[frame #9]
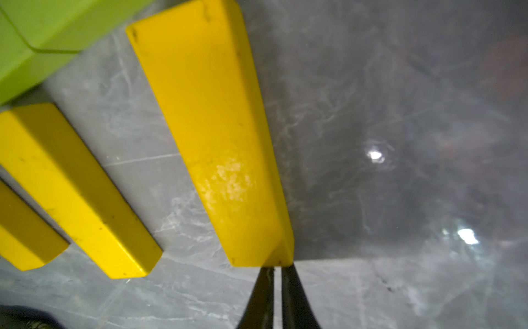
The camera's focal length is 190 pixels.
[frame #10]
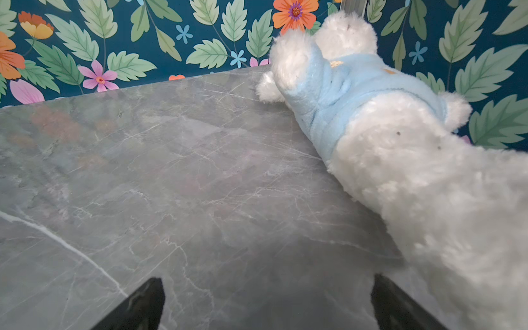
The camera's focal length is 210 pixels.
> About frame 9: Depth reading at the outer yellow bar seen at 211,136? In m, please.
~0.060 m.
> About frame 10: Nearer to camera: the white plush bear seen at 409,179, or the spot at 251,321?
The white plush bear seen at 409,179.
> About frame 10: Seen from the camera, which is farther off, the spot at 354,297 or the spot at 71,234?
The spot at 71,234.
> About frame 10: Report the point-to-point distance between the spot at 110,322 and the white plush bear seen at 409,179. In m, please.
~0.145 m.
